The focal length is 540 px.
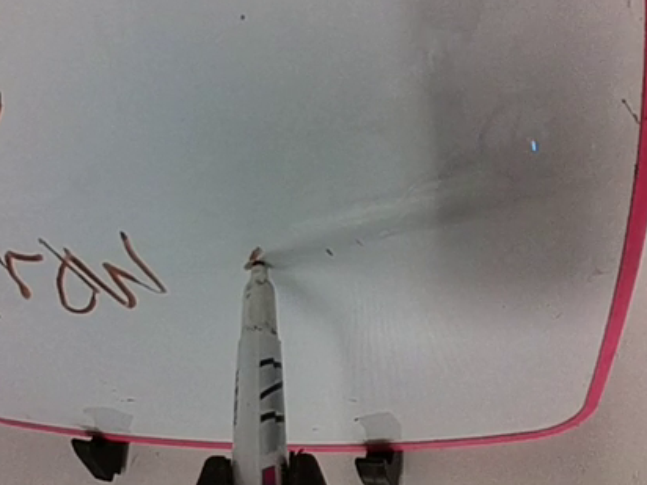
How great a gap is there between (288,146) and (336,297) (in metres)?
0.053

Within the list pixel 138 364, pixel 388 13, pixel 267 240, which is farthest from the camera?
pixel 138 364

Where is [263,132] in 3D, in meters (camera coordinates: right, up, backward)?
(-0.013, 0.024, -0.116)

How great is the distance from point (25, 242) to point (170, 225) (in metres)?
0.055

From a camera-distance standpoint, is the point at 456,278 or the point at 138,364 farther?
the point at 138,364

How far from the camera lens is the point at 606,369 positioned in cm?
16.8

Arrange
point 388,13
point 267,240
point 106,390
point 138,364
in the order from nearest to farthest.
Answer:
point 388,13, point 267,240, point 138,364, point 106,390

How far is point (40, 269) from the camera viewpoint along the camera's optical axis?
0.536ft

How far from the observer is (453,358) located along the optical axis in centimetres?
17.1

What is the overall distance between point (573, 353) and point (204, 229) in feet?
0.401

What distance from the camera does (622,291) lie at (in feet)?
0.458

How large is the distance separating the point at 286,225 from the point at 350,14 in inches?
2.29

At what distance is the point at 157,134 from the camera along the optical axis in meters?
0.120

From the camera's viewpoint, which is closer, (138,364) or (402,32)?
(402,32)

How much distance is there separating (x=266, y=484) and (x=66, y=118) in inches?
3.70

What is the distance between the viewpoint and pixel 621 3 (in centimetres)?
8.5

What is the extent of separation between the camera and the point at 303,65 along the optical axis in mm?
104

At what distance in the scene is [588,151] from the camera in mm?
110

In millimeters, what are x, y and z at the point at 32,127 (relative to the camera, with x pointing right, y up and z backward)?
(-73, 28, -120)

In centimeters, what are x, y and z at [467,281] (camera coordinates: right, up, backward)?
(3.9, -1.1, -14.4)

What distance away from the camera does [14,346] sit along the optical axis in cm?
20.8

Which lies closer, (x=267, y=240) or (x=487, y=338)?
(x=267, y=240)

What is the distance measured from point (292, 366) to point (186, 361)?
0.040m
